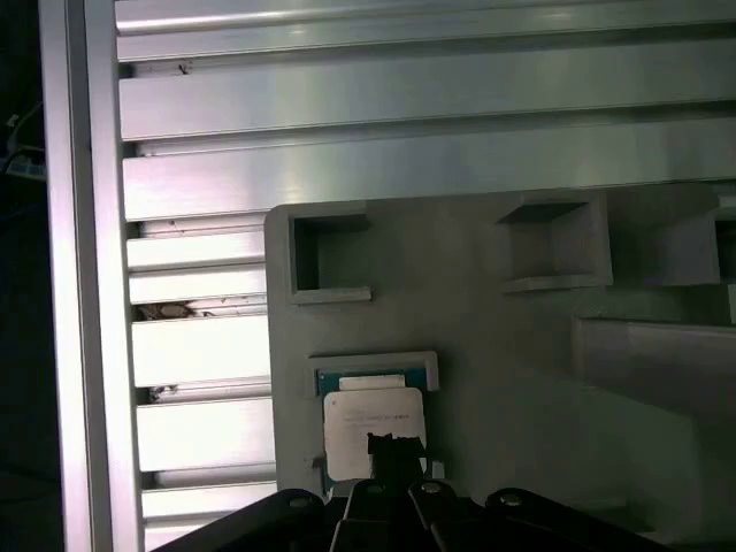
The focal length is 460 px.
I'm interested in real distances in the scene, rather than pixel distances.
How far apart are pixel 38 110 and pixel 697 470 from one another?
4.387ft

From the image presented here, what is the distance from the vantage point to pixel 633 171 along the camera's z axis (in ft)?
0.726

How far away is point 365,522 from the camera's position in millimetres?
93

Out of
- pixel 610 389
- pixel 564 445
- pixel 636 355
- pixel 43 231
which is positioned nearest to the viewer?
pixel 636 355

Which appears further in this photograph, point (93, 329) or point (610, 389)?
point (93, 329)

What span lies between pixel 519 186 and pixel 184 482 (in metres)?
0.215

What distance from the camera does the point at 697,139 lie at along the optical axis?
22.3 centimetres

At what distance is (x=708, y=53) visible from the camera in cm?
22.5

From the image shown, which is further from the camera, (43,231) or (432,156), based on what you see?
(43,231)

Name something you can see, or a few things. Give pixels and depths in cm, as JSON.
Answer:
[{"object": "cpu", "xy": [366, 421], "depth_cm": 19.5}]

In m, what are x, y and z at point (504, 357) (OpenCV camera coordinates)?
(0.063, 0.035, 0.211)

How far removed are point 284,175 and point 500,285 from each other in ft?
0.378

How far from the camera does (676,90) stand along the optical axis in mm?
224

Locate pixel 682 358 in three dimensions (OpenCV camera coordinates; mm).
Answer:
(98, 24, 141)

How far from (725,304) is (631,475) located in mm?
93

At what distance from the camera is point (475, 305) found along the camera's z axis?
21.2 cm

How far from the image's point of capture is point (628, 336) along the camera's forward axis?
0.171 meters

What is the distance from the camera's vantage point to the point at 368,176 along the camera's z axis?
22.0cm
